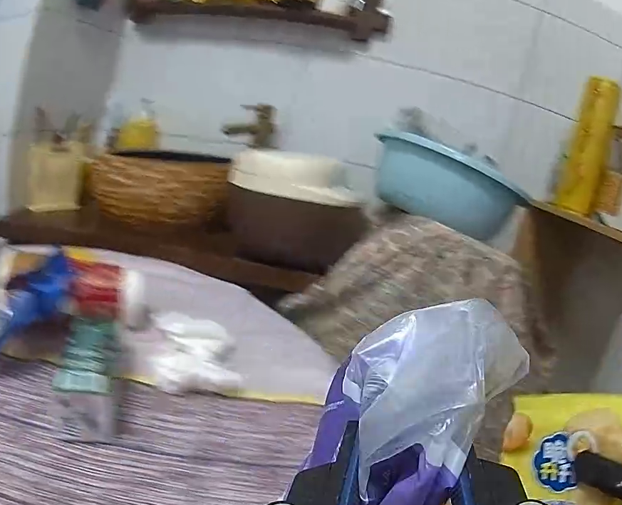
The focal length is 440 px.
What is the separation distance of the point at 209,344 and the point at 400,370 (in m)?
0.34

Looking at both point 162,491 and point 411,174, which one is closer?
point 162,491

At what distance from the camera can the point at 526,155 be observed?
1.09 metres

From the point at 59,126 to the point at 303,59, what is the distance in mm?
669

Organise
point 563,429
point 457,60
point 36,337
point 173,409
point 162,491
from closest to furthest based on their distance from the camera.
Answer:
point 563,429 → point 162,491 → point 173,409 → point 36,337 → point 457,60

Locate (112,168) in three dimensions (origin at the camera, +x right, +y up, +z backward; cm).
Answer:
(-39.5, 17.4, -79.2)

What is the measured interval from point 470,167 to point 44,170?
37.04 inches

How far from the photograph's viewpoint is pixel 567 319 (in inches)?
41.24

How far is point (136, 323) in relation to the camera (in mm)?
437

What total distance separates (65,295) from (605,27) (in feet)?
4.64

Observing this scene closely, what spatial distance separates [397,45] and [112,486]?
1142 mm

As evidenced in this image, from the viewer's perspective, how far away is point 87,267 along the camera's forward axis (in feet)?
1.36

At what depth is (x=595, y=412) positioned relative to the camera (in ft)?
0.63

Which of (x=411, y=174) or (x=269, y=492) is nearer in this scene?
(x=269, y=492)

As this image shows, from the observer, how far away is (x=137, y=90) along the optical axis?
3.835 feet

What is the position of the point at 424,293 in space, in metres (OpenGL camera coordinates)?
(0.193, -0.068, -0.724)

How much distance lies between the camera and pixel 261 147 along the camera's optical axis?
3.596 ft

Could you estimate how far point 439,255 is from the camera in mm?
719

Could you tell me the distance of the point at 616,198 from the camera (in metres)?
0.82

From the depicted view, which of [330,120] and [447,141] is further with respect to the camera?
[330,120]

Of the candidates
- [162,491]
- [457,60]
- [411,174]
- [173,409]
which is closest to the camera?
[162,491]

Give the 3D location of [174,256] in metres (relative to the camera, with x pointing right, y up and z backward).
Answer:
(-0.246, 0.000, -0.764)

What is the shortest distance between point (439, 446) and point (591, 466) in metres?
0.14
